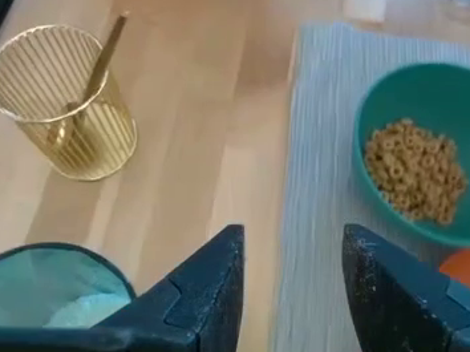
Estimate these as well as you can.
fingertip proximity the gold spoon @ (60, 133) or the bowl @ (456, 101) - The gold spoon.
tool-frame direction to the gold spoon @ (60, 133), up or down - Down.
